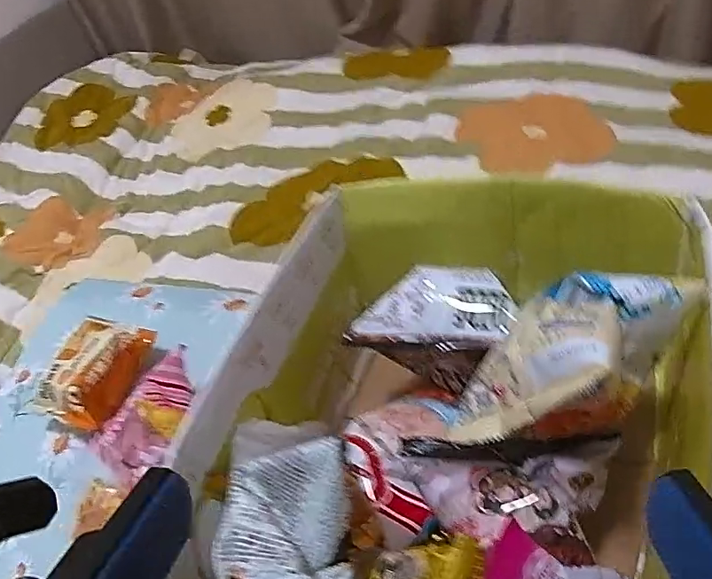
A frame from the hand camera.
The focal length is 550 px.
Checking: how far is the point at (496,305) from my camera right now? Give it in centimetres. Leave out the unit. 32.1
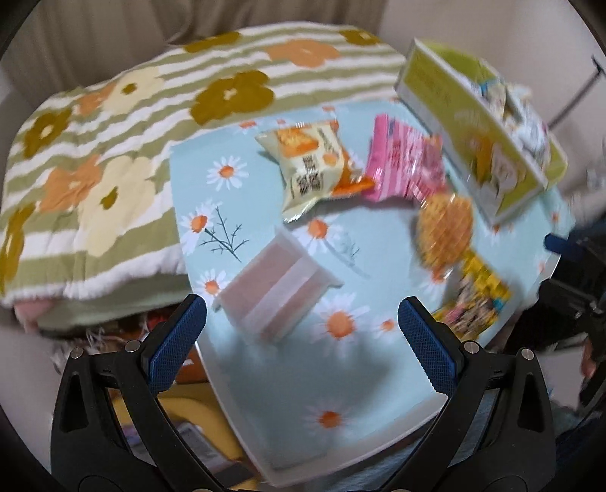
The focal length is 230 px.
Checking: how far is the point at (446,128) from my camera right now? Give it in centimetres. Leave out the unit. 29.4
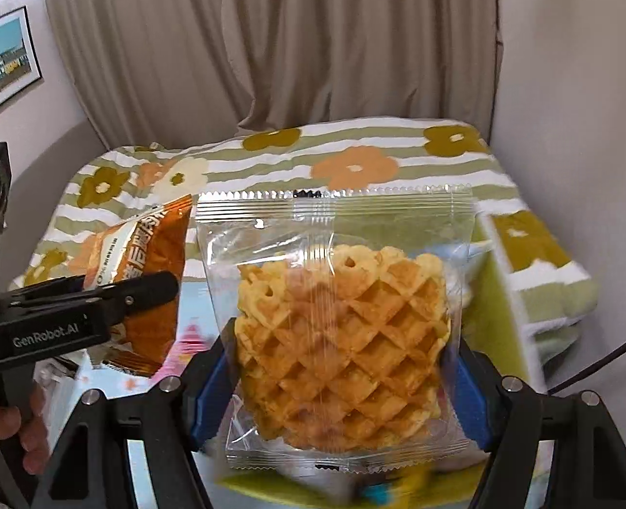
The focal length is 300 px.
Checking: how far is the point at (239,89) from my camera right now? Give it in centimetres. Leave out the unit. 128.8
